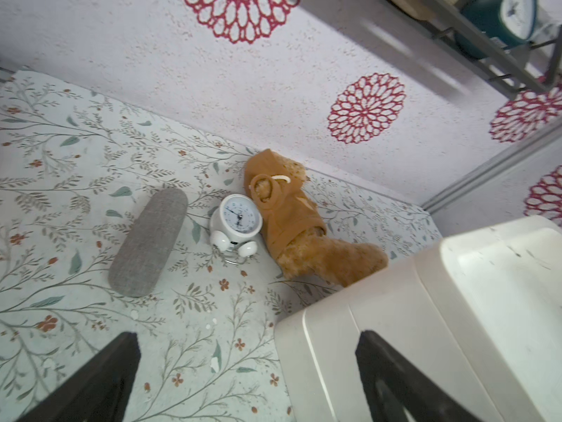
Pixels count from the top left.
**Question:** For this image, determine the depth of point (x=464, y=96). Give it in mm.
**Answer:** Somewhere near 571mm.

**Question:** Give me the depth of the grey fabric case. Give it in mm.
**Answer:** Somewhere near 289mm.

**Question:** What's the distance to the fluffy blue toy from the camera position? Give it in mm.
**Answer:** This photo doesn't show any fluffy blue toy.

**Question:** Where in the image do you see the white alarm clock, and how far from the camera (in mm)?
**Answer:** (x=237, y=222), 368mm

